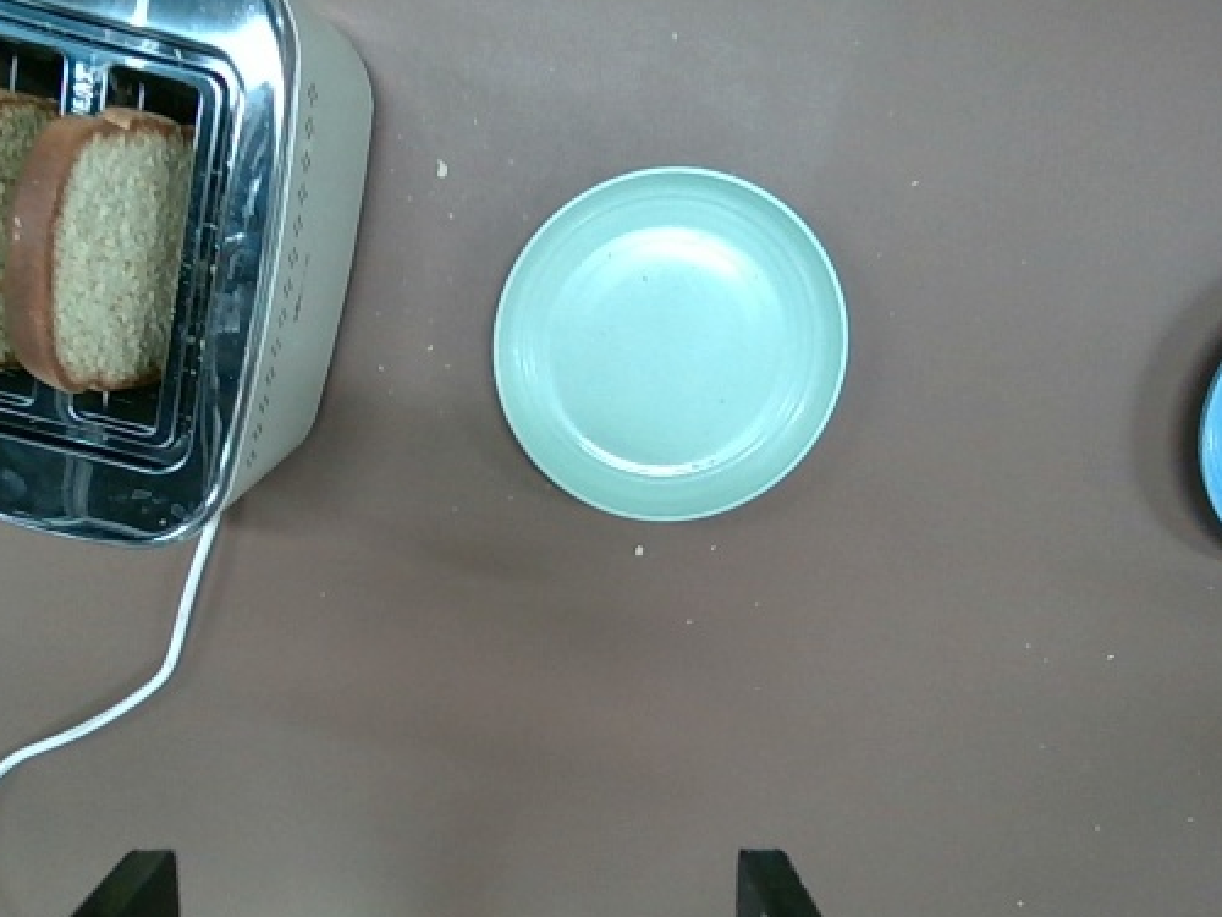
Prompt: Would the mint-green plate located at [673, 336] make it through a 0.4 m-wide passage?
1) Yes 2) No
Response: 1) Yes

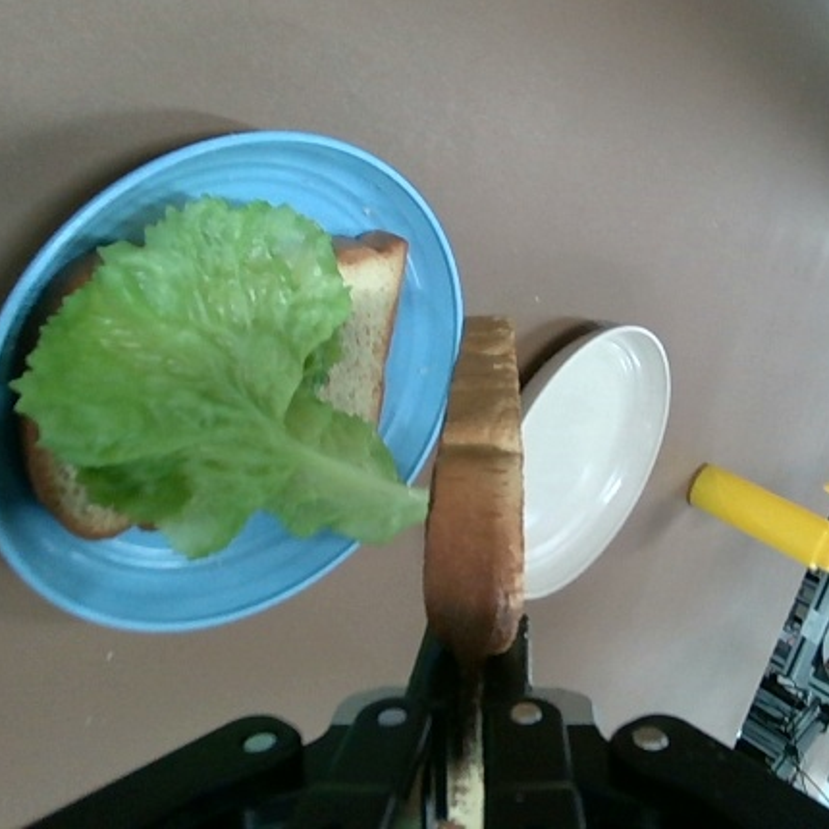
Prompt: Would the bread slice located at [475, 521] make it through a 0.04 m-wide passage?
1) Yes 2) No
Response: 1) Yes

